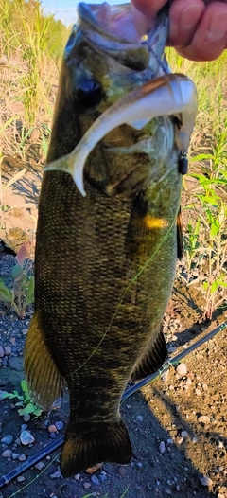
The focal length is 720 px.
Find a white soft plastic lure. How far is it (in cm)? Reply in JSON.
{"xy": [137, 117], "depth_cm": 45.7}
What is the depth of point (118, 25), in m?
0.532
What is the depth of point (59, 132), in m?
0.546
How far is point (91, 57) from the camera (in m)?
0.532
